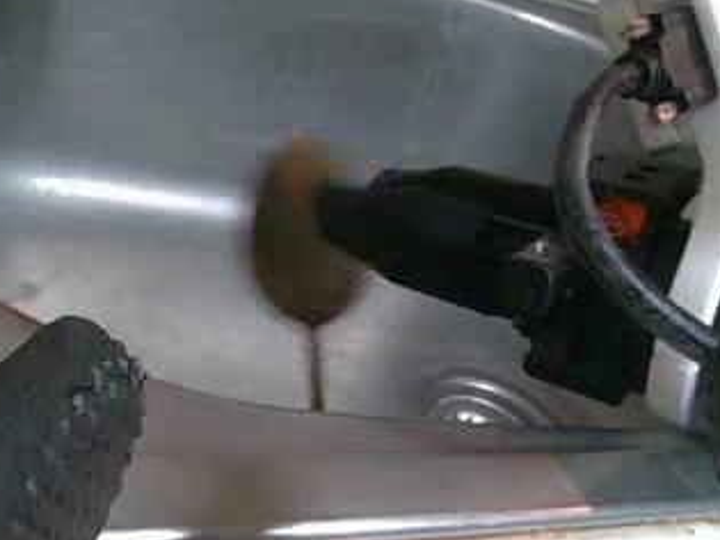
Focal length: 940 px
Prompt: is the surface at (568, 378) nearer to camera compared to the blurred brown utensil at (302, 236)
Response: Yes

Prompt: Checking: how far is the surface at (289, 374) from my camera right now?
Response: 49.8cm

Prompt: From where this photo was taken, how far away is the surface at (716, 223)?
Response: 20.9cm

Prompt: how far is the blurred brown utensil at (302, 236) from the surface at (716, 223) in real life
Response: 13.8cm

